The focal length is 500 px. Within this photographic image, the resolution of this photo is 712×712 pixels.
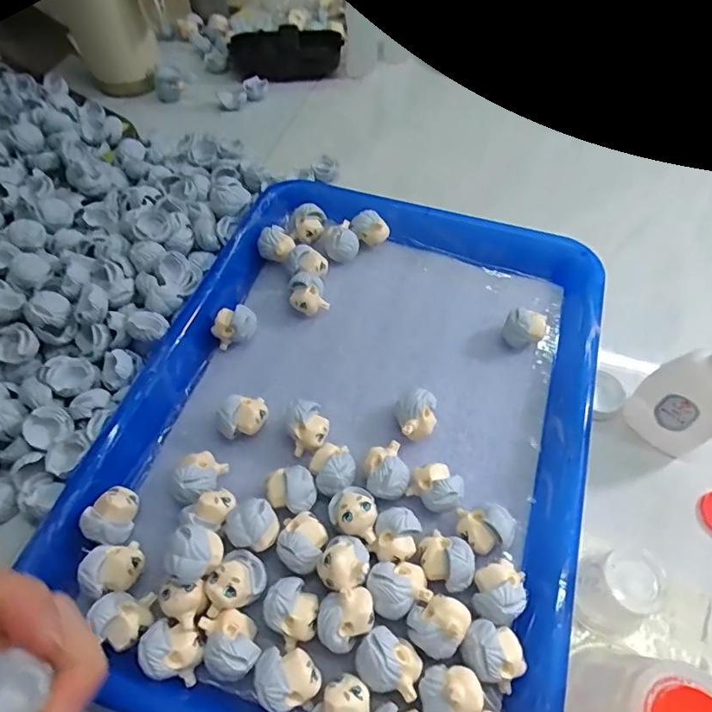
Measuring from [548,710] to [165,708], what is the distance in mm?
158

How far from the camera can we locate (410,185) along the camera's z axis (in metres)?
0.425

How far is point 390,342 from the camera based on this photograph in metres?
0.325

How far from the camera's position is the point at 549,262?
0.353 meters

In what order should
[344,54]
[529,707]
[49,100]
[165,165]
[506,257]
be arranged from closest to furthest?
[529,707]
[506,257]
[165,165]
[49,100]
[344,54]

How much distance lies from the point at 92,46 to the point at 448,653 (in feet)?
1.876

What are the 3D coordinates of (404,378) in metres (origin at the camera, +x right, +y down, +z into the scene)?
(0.030, 0.014, 0.311)

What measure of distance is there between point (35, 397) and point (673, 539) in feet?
1.161

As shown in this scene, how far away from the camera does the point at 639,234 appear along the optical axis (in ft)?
1.235

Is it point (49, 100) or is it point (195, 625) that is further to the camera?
point (49, 100)

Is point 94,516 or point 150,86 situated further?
point 150,86

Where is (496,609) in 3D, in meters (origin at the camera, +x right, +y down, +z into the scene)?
(0.063, 0.113, 0.222)

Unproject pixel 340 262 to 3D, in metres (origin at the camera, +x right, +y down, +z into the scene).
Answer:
(-0.012, -0.068, 0.364)

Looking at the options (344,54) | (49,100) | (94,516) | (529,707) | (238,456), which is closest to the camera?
(529,707)

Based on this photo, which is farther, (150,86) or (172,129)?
(150,86)

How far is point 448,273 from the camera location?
1.172 ft

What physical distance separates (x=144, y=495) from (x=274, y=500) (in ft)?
0.255

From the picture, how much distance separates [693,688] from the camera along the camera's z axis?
17.2 centimetres

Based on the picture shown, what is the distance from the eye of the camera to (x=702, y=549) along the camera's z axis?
26.1 centimetres

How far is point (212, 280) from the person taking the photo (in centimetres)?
33.2

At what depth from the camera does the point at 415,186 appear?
423mm

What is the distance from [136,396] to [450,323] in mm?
197

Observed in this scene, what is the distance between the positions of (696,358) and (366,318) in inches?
7.35
